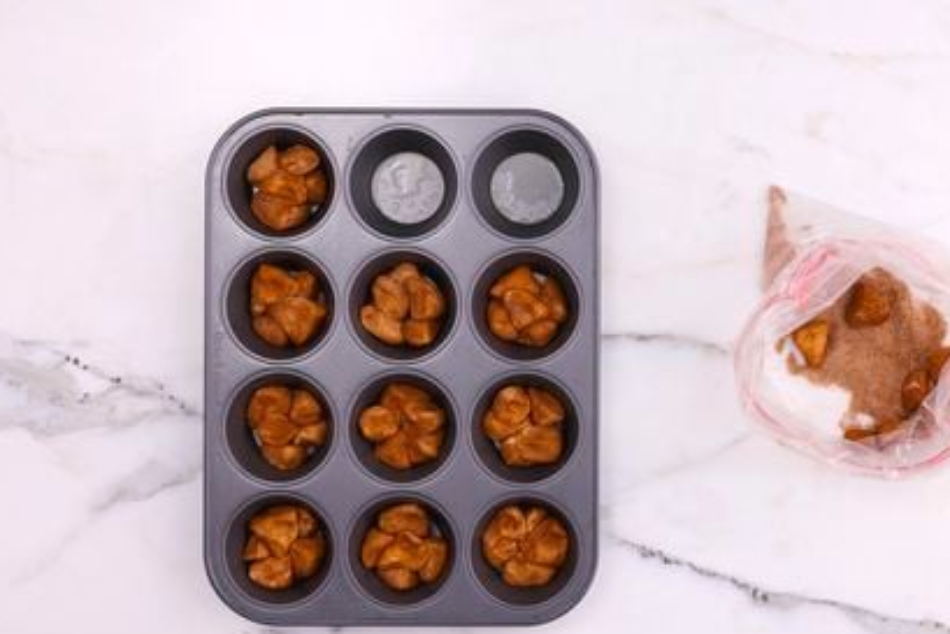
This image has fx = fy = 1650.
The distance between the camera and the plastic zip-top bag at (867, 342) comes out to 1114 mm.
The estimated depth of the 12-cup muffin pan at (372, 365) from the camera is 1063 mm.
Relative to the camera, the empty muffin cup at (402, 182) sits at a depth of 1112 mm.
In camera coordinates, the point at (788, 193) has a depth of 1122 mm.
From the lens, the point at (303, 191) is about 1077 mm away.
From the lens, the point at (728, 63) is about 1121 mm away.
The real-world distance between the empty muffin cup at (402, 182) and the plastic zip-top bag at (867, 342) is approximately 331 mm.
